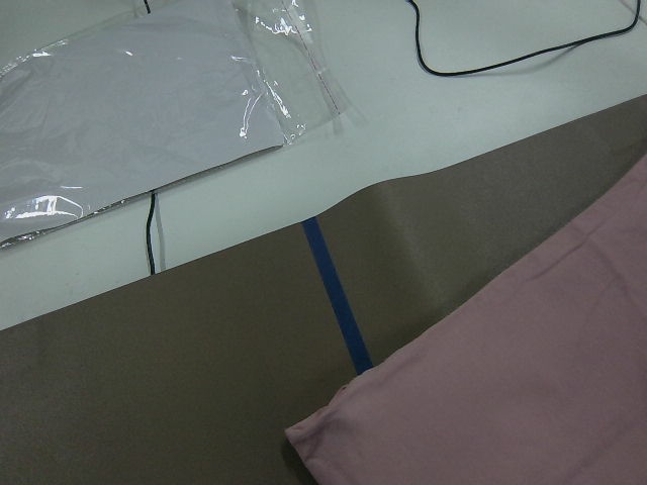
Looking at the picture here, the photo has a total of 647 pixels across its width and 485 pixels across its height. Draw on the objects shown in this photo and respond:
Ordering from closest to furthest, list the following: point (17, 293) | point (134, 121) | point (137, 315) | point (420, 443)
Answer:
1. point (420, 443)
2. point (137, 315)
3. point (17, 293)
4. point (134, 121)

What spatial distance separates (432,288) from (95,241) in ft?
1.132

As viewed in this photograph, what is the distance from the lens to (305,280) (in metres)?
0.297

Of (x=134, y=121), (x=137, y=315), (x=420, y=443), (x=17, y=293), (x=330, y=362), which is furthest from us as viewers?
(x=134, y=121)

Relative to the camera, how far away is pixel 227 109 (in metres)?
0.522

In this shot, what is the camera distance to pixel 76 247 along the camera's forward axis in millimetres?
466

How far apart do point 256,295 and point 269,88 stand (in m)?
0.315

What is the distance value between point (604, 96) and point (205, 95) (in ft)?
1.368

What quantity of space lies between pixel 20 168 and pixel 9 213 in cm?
6.1

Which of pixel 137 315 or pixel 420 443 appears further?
pixel 137 315

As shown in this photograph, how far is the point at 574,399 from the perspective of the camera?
242 millimetres

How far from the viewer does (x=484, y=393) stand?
25.0 cm

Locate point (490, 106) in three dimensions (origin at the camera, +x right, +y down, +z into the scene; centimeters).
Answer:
(16.8, -14.0, 47.4)

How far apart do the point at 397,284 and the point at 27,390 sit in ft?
0.782

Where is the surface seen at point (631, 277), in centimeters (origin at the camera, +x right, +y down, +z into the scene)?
(17.5, 1.8, 26.7)

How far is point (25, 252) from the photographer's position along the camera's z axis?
473 mm

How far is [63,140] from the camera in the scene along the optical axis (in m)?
0.534

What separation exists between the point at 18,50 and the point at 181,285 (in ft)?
1.763

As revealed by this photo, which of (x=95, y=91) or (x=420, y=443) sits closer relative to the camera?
(x=420, y=443)

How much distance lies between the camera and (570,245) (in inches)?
11.08

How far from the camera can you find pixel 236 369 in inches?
10.91

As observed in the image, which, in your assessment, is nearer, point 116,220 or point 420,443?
point 420,443

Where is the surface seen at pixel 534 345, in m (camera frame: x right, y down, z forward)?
(0.115, 0.055, 0.257)
